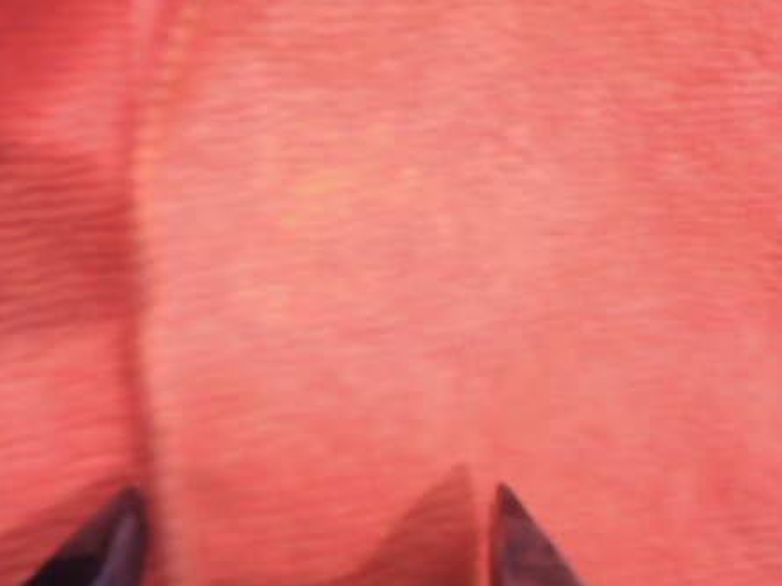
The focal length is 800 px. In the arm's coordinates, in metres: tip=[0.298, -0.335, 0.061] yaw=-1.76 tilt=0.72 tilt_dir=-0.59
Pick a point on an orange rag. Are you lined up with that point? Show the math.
Orange rag: pixel (328, 153)
Where the gripper would land if lowered vertically: (302, 501)
Offset right in the image ≈ 0.002 m
Offset up in the image ≈ 0.046 m
Image right, in the arm's axes = (cos(yaw), sin(yaw)) = (cos(-1.76), sin(-1.76)) = (-0.188, -0.982)
Image up, in the arm's axes = (-sin(yaw), cos(yaw)) = (0.982, -0.188)
Move = offset right * image right + offset up * image up = 0.002 * (-0.188, -0.982) + 0.046 * (0.982, -0.188) = (0.045, -0.011) m
New position = tip + move = (0.298, -0.335) + (0.045, -0.011) = (0.343, -0.346) m
Length of the move = sqrt(0.045^2 + (-0.011)^2) = 0.046 m
Lined up (within 0.02 m)? 0.046 >= 0.02, so no
